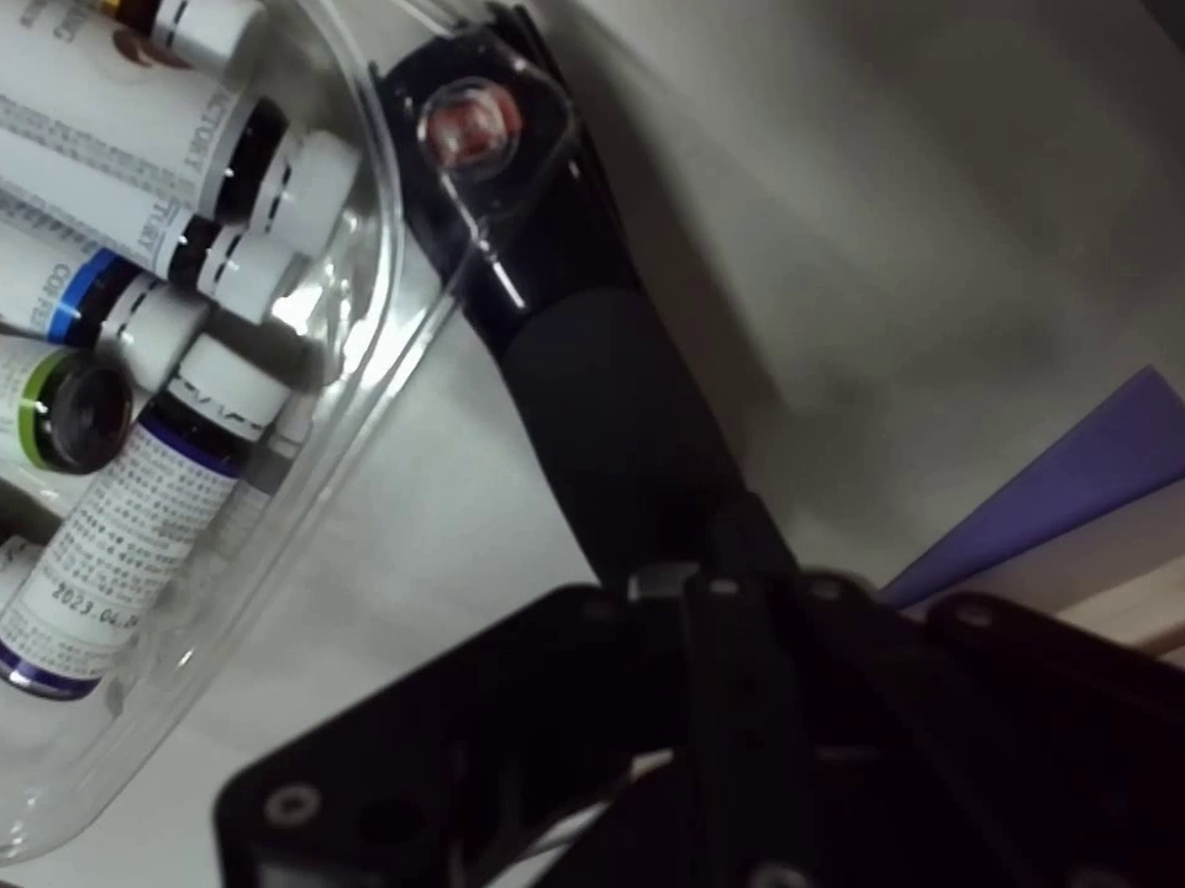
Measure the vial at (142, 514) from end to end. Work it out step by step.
Actual span ≈ 8.0 cm
Opposite edges: (22, 690), (247, 361)
Span in the image = √((247 − 22)² + (690 − 361)²) = 399 px
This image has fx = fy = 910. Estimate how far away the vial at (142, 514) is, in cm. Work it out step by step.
Distance from the camera = focal length × actual span ÷ span in the image = 910 × 8.0 ÷ 399 = 18.2 cm
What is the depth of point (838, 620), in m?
0.120
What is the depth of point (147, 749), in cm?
23.7
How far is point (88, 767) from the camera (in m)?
0.238
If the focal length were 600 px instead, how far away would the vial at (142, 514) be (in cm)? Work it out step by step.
Distance from the camera = focal length × actual span ÷ span in the image = 600 × 8.0 ÷ 399 = 12.0 cm
